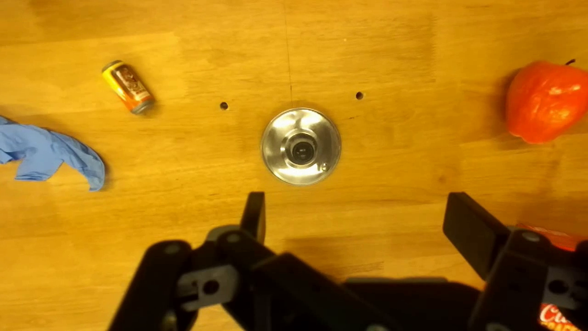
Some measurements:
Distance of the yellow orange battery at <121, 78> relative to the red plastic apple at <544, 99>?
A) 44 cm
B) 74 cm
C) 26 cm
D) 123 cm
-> A) 44 cm
